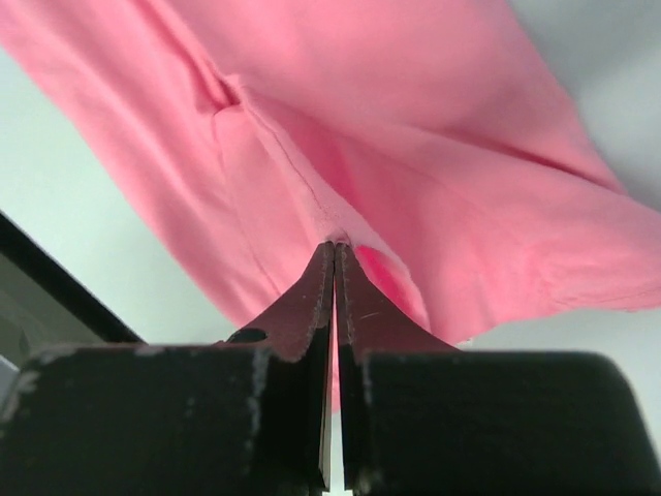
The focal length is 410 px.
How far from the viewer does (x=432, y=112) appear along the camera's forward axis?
0.646 feet

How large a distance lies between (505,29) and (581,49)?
0.120ft

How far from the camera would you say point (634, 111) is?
0.187 m

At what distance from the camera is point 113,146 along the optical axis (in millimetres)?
244

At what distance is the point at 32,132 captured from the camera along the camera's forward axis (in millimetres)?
254

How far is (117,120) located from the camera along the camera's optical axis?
237mm

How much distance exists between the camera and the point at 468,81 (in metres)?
0.188

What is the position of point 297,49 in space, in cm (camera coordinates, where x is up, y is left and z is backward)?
(9.7, 1.8, -19.4)

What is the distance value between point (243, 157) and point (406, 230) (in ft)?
0.326

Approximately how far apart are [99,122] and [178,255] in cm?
9.2

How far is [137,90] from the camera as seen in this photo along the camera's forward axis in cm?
22.8

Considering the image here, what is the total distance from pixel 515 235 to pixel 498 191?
2.7 cm

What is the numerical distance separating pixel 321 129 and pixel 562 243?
13.9 centimetres

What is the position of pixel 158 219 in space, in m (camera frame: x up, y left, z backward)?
(0.020, 0.112, -0.256)

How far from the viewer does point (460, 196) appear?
0.714ft

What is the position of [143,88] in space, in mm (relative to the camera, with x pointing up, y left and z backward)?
(92, 109, -227)

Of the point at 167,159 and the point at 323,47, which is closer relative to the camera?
the point at 323,47

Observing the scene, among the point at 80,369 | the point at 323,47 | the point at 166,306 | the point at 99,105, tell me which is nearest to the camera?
the point at 80,369

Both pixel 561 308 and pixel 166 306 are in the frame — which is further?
pixel 166 306

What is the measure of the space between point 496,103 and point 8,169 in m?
0.307

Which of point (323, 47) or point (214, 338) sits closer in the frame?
point (323, 47)

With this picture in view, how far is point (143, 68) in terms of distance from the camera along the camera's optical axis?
22.2 centimetres

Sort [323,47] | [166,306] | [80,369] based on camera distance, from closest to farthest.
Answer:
[80,369], [323,47], [166,306]
